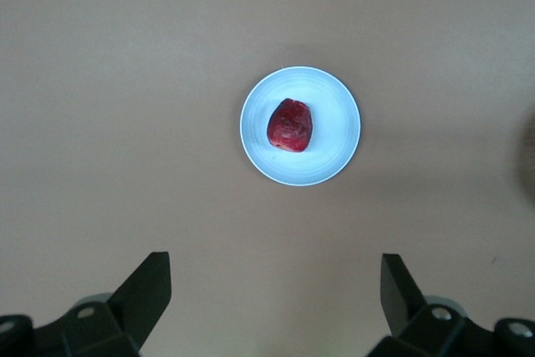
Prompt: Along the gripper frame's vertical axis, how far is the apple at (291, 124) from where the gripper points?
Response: 5 cm up.

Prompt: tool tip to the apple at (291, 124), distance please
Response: Around 37 cm.

